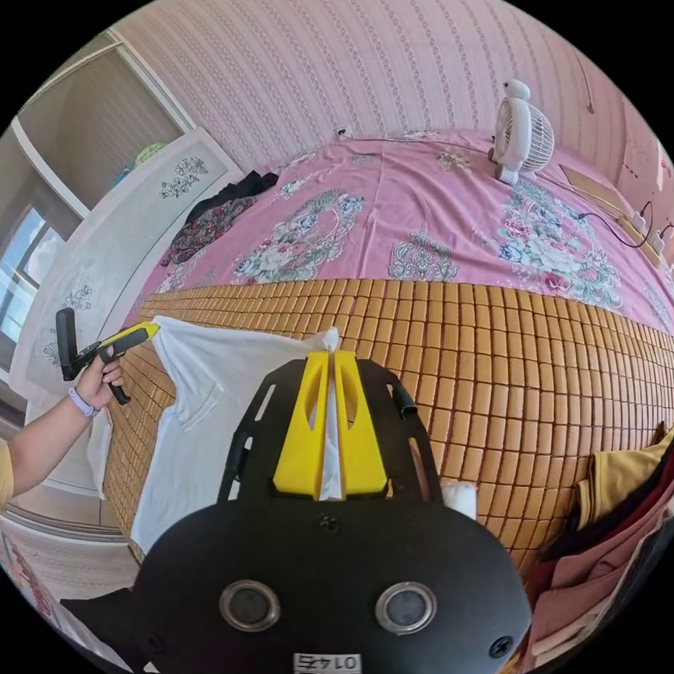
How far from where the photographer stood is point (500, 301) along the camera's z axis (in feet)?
0.837

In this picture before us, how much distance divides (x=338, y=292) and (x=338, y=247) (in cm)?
12.1

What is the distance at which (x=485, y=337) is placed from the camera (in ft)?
0.791

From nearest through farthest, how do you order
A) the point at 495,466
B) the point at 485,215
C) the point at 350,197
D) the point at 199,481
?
1. the point at 495,466
2. the point at 199,481
3. the point at 485,215
4. the point at 350,197

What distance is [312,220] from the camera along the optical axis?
51.7 centimetres

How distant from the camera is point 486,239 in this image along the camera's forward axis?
314 millimetres

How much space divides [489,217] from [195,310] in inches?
28.14

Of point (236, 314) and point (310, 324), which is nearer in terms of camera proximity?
point (310, 324)

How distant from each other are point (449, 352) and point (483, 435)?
0.346 ft

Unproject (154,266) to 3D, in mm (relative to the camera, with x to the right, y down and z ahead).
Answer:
(-922, -378, 852)

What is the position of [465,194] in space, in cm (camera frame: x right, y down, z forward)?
(29.2, -32.8, 38.9)

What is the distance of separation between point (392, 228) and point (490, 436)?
38.3cm

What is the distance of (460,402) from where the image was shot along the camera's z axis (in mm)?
217

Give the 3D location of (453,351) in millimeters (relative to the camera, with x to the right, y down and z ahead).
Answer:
(144, 16, 249)

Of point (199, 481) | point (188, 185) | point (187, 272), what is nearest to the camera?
point (199, 481)

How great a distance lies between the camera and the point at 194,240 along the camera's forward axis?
0.743 metres

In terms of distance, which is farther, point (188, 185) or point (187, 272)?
point (188, 185)

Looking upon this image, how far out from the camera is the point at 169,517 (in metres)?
0.240

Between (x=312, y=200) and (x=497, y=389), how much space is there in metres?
0.648

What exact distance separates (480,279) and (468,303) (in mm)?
53

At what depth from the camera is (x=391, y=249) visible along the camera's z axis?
1.210 ft

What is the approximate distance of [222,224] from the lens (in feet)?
2.341
